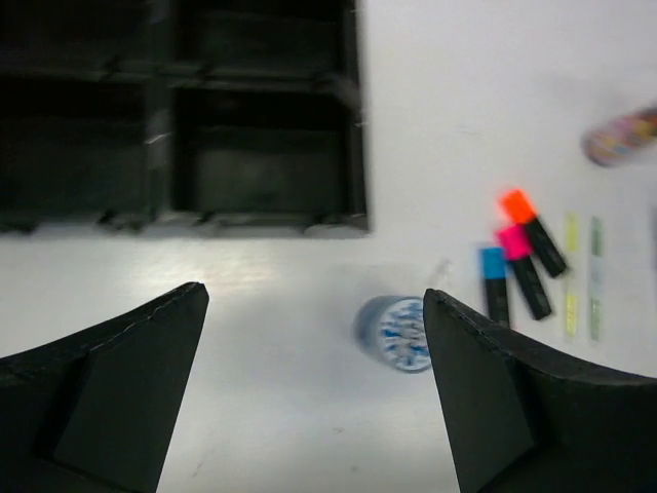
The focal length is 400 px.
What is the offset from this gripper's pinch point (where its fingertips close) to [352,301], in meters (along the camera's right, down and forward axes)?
(0.030, 0.034, 0.247)

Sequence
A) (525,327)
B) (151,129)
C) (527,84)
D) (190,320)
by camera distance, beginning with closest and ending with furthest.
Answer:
(190,320) < (151,129) < (525,327) < (527,84)

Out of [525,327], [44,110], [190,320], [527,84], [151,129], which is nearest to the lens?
[190,320]

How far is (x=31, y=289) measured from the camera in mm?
347

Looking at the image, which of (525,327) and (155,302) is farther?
(525,327)

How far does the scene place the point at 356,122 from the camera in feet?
1.21

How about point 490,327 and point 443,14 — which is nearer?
point 490,327

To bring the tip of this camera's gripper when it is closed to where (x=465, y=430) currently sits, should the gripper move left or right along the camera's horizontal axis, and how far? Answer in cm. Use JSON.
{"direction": "right", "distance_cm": 4.1}

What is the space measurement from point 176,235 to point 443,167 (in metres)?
0.28

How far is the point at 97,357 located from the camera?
0.08 metres

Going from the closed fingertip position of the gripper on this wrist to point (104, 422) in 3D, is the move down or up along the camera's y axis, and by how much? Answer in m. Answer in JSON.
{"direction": "down", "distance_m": 0.020}

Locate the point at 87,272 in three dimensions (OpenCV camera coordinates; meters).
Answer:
(-0.214, 0.020, 0.356)

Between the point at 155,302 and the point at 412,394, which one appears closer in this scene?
the point at 155,302

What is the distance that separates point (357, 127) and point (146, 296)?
0.806 ft

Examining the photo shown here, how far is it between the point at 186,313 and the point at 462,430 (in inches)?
3.55

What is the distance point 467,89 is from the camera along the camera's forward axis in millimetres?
442

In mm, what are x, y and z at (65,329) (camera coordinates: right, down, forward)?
(-230, 69, 348)

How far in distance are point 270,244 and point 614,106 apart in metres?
0.44

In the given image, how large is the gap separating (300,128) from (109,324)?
33.0 cm

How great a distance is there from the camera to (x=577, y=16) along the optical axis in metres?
0.48

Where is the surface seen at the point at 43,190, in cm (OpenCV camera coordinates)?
(-25.3, -5.3, 35.4)

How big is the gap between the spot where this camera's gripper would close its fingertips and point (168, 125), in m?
0.22

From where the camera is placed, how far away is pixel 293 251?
1.282 ft

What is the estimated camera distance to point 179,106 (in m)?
0.33

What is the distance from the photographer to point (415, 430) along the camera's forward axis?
1.297 ft

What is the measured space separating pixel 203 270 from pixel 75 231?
11.7 cm

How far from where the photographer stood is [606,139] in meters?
0.43
